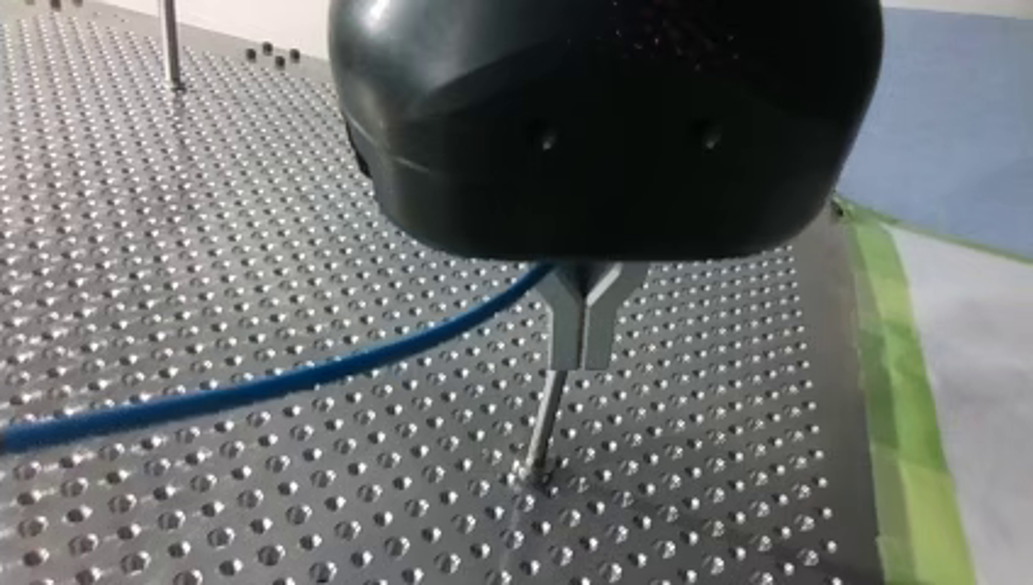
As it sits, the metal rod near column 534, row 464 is 5.7 cm tall.
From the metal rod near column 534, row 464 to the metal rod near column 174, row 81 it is 48.4 cm.
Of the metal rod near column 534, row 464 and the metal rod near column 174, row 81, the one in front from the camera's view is the metal rod near column 534, row 464.
